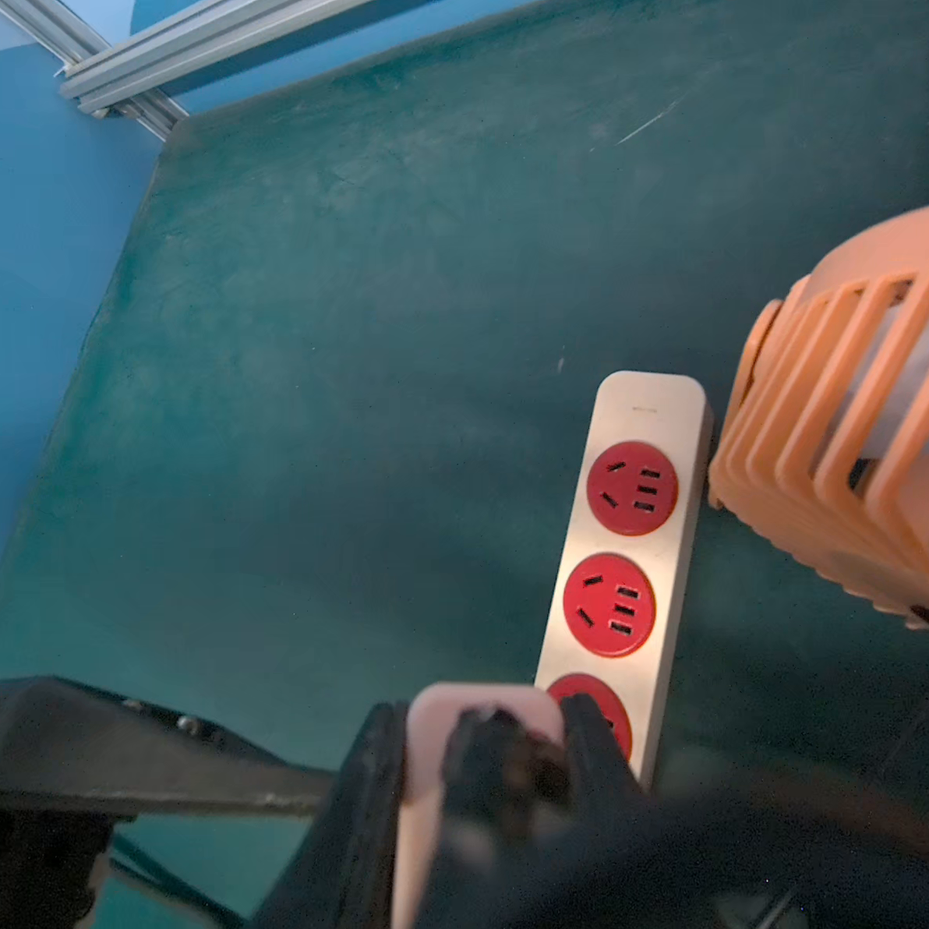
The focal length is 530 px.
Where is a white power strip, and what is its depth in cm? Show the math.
Position in the image: (637, 497)
Opposite edges: (561, 562), (684, 584)
Size in the image = √((684 − 561)² + (584 − 562)²) = 125 px
Physical size ≈ 4.8 cm
Distance from the camera = focal length × physical size ÷ size in the image = 530 × 4.8 ÷ 125 = 20.4 cm
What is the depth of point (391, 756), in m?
0.073
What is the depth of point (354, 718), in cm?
28.1
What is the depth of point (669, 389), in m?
0.227
